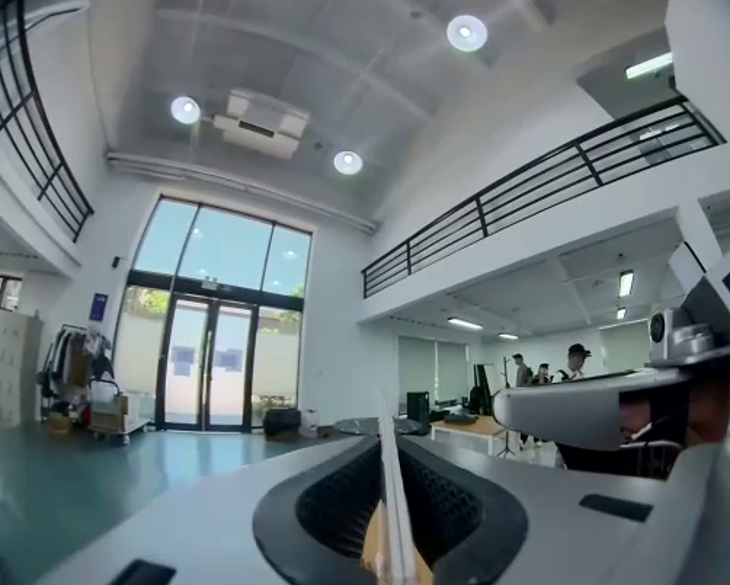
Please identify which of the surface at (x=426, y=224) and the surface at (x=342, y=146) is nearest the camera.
The surface at (x=426, y=224).
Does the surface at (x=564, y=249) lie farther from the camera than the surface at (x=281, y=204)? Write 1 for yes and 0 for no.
0
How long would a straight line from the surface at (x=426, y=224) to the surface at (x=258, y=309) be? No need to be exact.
Roughly 3.4 meters.
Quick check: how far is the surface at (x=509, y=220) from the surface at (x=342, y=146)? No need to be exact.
Roughly 3.6 meters.
